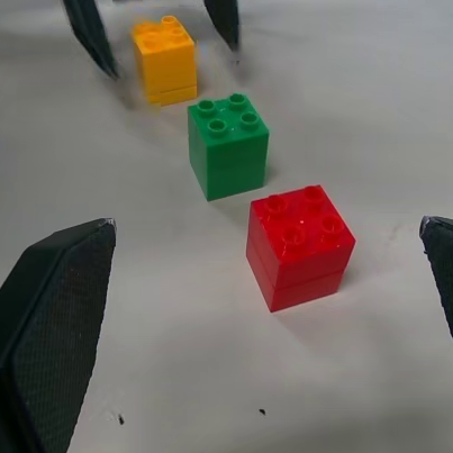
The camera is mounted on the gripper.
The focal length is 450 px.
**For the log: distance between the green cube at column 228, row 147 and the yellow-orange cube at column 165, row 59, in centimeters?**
Estimated: 7.9 cm.

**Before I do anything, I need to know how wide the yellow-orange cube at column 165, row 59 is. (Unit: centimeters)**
3.3 cm

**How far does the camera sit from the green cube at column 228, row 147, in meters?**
Close to 0.195 m.

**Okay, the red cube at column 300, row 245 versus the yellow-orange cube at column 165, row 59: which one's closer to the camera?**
The red cube is in front.

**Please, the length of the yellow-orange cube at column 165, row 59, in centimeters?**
It's about 4.7 cm long.

